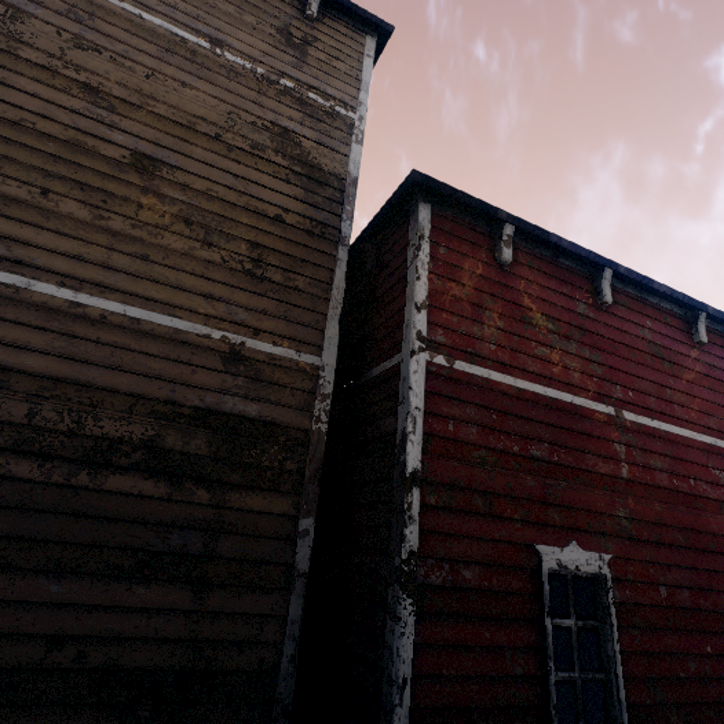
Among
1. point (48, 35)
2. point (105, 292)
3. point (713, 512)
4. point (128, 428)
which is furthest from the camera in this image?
point (713, 512)

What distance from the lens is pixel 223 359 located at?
455 cm

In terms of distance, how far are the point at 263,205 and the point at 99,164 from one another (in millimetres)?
1801

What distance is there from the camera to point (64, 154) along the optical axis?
4.40m

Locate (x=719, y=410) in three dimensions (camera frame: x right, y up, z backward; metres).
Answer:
(5.24, -0.70, -6.78)

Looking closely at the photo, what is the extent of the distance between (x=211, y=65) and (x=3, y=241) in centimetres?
354

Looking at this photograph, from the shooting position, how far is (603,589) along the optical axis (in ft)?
15.5

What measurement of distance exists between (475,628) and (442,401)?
2.00 metres

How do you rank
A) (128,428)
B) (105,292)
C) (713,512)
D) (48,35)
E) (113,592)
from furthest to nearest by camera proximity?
1. (713,512)
2. (48,35)
3. (105,292)
4. (128,428)
5. (113,592)

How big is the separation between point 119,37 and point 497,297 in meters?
5.59

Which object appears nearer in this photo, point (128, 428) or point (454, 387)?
point (128, 428)

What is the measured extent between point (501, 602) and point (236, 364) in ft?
11.2

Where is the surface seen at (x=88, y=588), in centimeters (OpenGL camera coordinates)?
(-221, -182, -351)

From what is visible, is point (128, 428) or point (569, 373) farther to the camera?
point (569, 373)

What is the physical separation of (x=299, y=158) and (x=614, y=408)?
5188 mm

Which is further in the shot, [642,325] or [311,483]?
[642,325]

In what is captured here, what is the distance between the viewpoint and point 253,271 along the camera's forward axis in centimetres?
500

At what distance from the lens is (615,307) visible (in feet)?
21.1

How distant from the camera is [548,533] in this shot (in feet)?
15.2

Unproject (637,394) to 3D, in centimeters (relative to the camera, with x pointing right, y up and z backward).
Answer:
(364, -42, -603)

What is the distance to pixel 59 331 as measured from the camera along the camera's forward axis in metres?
3.92

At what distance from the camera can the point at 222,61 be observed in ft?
18.7

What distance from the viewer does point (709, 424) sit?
654 cm
